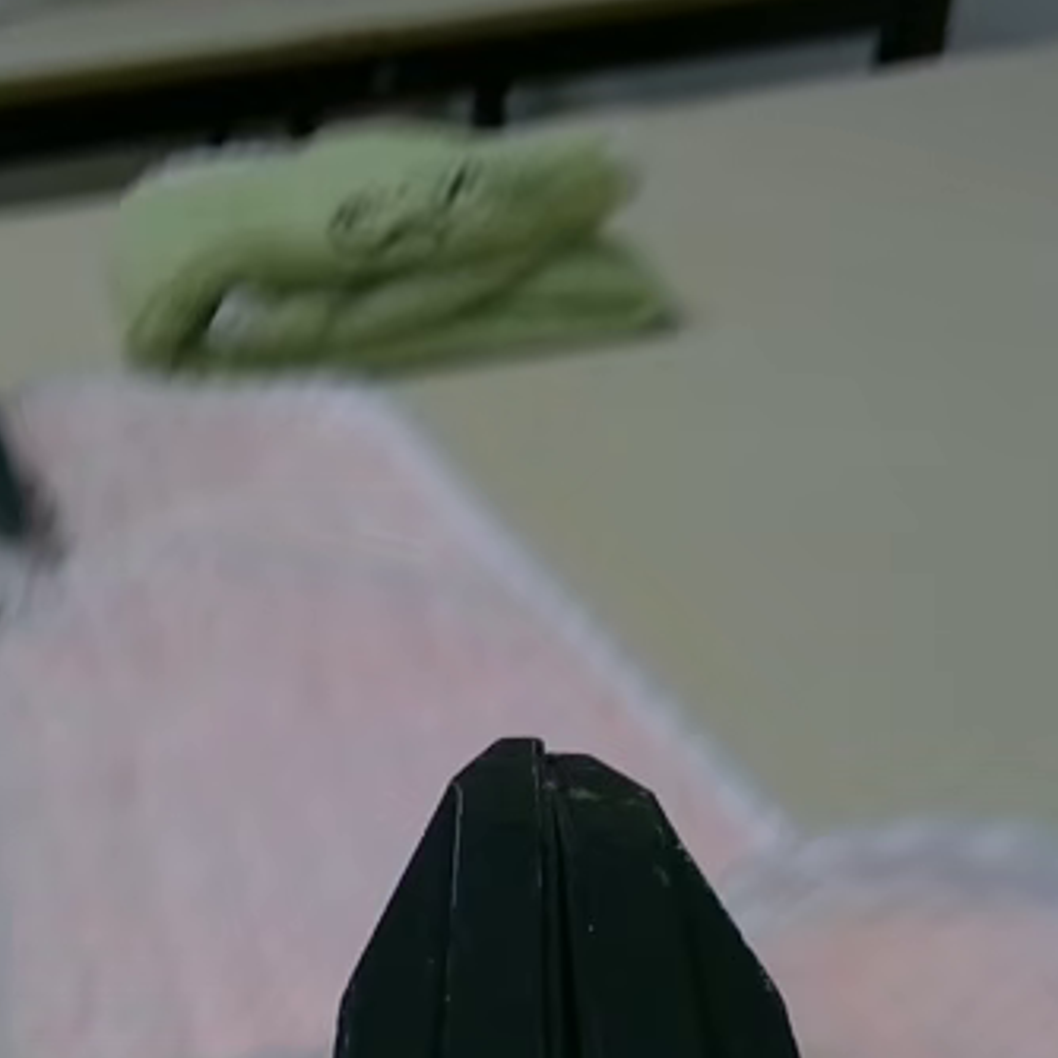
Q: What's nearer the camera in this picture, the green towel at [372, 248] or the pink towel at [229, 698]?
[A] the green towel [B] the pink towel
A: [B]
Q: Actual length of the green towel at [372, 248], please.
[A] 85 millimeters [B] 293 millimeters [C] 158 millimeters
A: [C]
